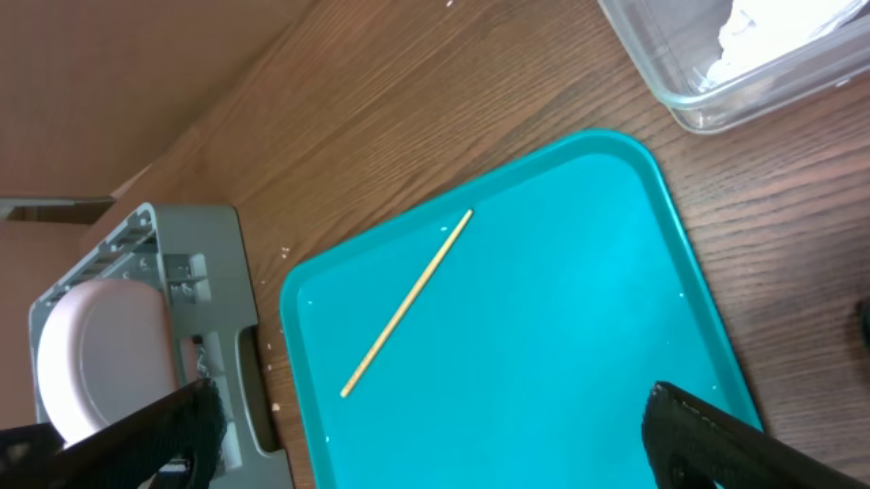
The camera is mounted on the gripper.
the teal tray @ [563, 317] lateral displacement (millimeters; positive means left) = -100
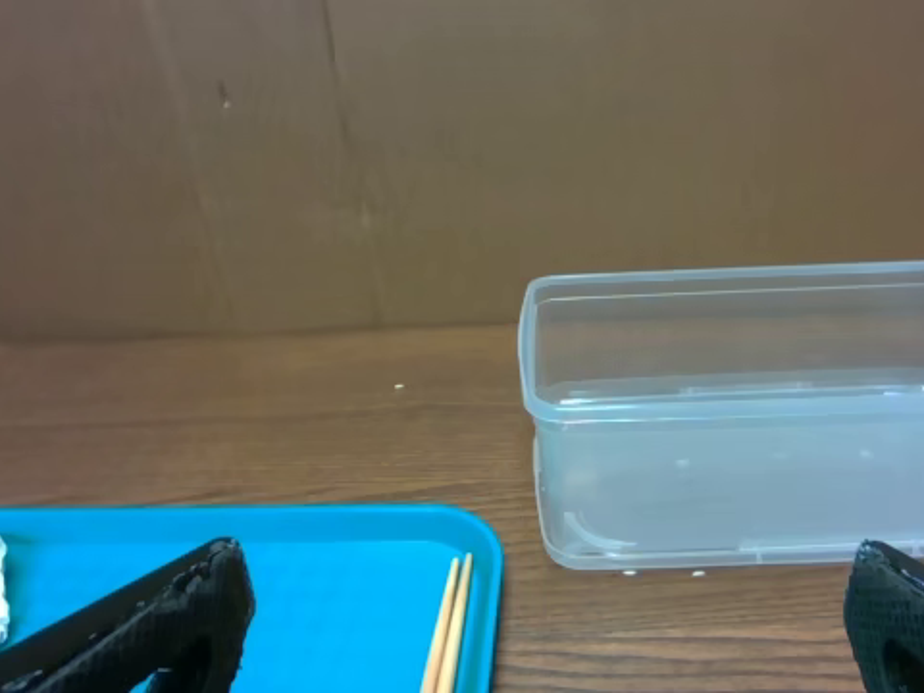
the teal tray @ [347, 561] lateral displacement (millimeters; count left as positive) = 111
